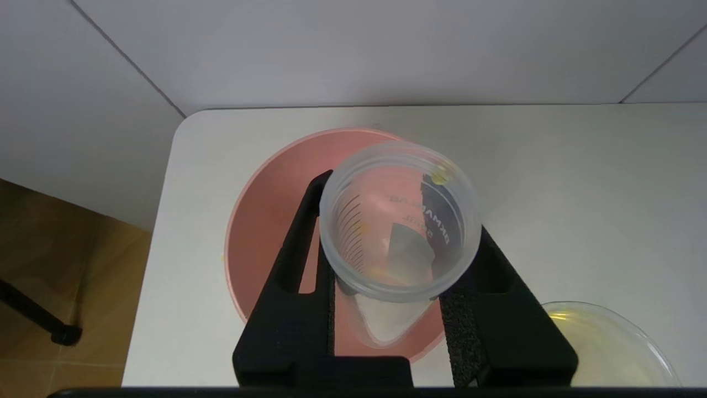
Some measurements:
So which is further, the spot at column 67, row 370 or the spot at column 481, row 71? -> the spot at column 67, row 370
Check: the spot at column 155, row 99 nearer than 400 mm to camera? -> yes
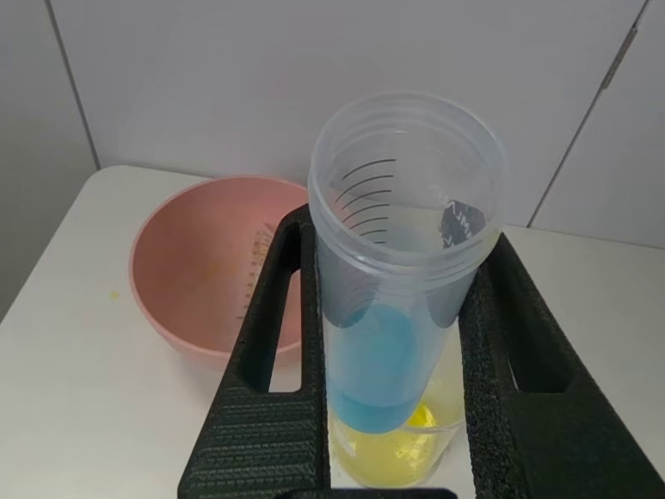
So which is further, the spot at column 605, row 323 or the spot at column 577, row 440? -> the spot at column 605, row 323
Check: the spot at column 33, row 493 nearer than 100 mm to camera? -> no
